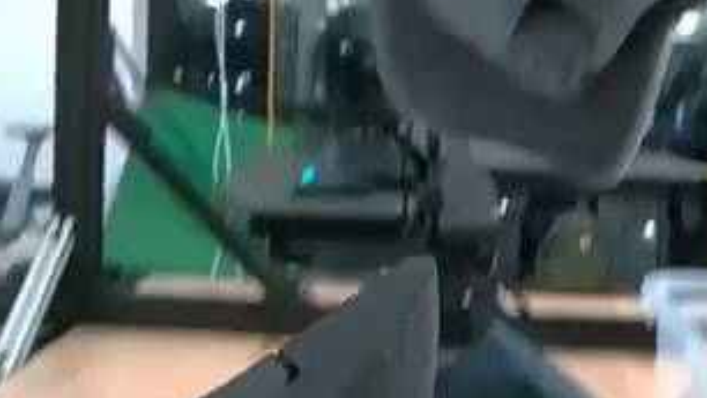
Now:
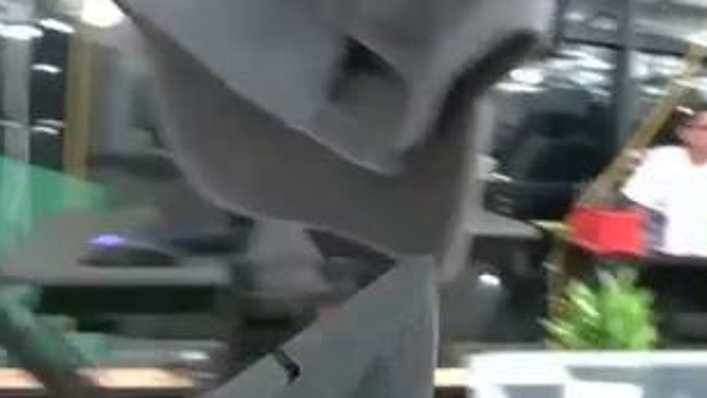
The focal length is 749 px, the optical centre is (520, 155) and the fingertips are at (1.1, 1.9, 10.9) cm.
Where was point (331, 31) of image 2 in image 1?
out of view
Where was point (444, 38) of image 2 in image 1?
out of view
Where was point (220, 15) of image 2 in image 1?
out of view
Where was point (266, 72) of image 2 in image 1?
[470, 13]
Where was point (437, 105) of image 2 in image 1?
[621, 39]
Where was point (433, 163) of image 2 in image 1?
[609, 94]
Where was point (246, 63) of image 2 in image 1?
[454, 4]
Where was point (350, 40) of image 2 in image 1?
out of view
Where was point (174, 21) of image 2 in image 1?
out of view
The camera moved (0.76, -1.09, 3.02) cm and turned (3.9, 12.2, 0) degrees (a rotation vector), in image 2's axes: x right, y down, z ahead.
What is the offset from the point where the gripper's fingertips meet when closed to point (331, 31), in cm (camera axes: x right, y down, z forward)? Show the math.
Same point in image 1: out of view, so can't triangulate
Depth: about 32.9 cm
Right of the camera = (x - centre x) * depth / focal length = (331 - 520) * 32.9 / 749 = -8.3 cm
Down from the camera = (y - centre y) * depth / focal length = (31 - 155) * 32.9 / 749 = -5.4 cm
Offset = (right, down, depth) - fingertips = (-8.3, -5.4, 32.9) - (1.1, 1.9, 10.9) = (-9.4, -7.3, 22.0) cm
Between the fingers? no
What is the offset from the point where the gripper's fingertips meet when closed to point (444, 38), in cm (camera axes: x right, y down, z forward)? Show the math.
Same point in image 1: out of view, so can't triangulate
Depth: about 32.0 cm
Right of the camera = (x - centre x) * depth / focal length = (444 - 520) * 32.0 / 749 = -3.2 cm
Down from the camera = (y - centre y) * depth / focal length = (38 - 155) * 32.0 / 749 = -5.0 cm
Offset = (right, down, depth) - fingertips = (-3.2, -5.0, 32.0) - (1.1, 1.9, 10.9) = (-4.3, -6.9, 21.1) cm
Between the fingers? no
